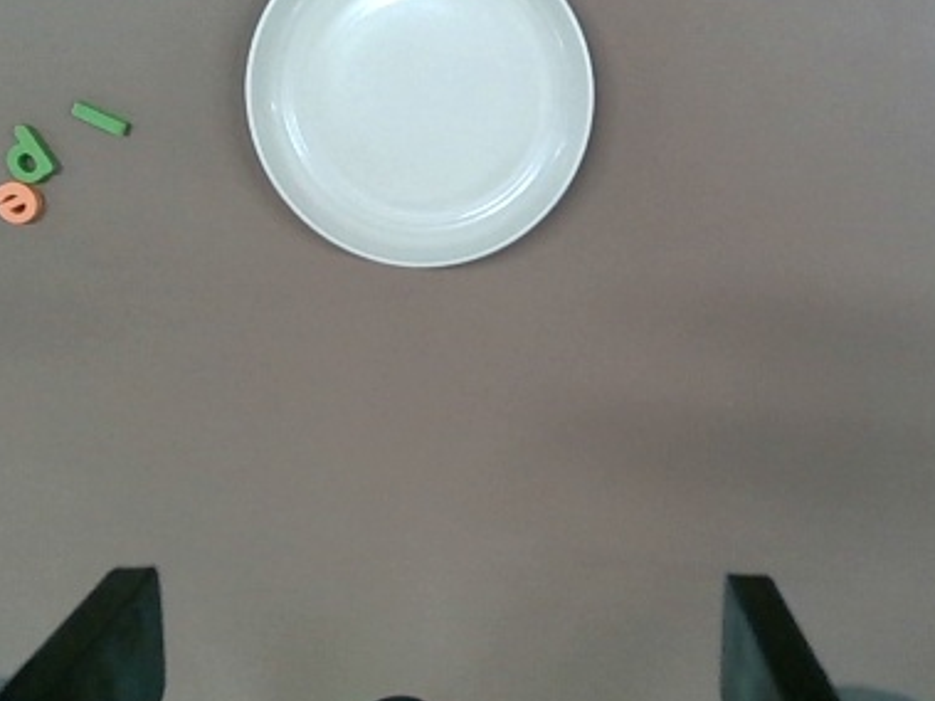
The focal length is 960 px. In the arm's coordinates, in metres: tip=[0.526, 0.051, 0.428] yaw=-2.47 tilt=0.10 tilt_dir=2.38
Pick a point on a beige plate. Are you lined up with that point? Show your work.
Beige plate: pixel (420, 92)
Going straight down, the gripper lands at: (479, 199)
Error right in the image: about -0.034 m
Error up in the image: about 0.064 m
Image right, in the arm's axes = (cos(yaw), sin(yaw)) = (cos(-2.47), sin(-2.47)) = (-0.783, -0.622)
Image up, in the arm's axes = (-sin(yaw), cos(yaw)) = (0.622, -0.783)
Move = error right * image right + error up * image up = -0.034 * (-0.783, -0.622) + 0.064 * (0.622, -0.783) = (0.066, -0.029) m
New position = tip + move = (0.526, 0.051) + (0.066, -0.029) = (0.592, 0.022) m
Length of the move = sqrt(0.066^2 + (-0.029)^2) = 0.072 m
Lined up (within 0.02 m)? 0.072 >= 0.02, so no
